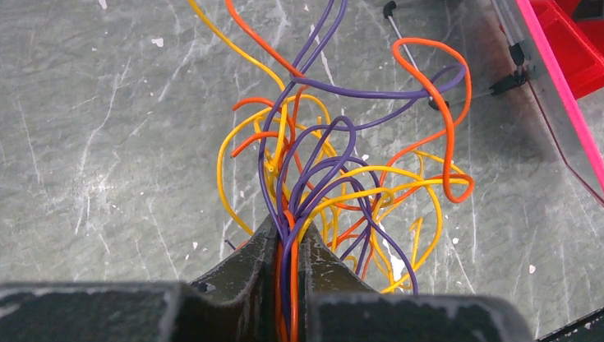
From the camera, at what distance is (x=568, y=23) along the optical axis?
0.424 meters

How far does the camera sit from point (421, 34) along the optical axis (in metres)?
0.471

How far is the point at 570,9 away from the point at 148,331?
66.7 cm

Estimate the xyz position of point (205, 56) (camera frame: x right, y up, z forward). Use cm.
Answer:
(-10.6, 12.6, 39.5)

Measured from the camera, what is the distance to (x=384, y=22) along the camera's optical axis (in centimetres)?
46.2

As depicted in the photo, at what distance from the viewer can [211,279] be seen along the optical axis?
8.1 cm

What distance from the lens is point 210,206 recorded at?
1.161 feet

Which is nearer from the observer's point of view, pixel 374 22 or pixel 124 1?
pixel 124 1

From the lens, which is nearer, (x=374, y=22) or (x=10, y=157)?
(x=10, y=157)

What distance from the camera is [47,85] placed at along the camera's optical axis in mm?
350

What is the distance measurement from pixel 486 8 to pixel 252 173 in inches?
16.59

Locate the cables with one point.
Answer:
(322,186)

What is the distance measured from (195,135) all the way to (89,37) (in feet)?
0.496

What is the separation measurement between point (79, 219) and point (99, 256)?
0.040 meters

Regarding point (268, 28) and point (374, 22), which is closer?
point (268, 28)

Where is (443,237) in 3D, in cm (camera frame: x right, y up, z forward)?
(16.2, -7.6, 40.1)

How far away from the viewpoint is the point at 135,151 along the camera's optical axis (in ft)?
1.153

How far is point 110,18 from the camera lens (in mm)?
382
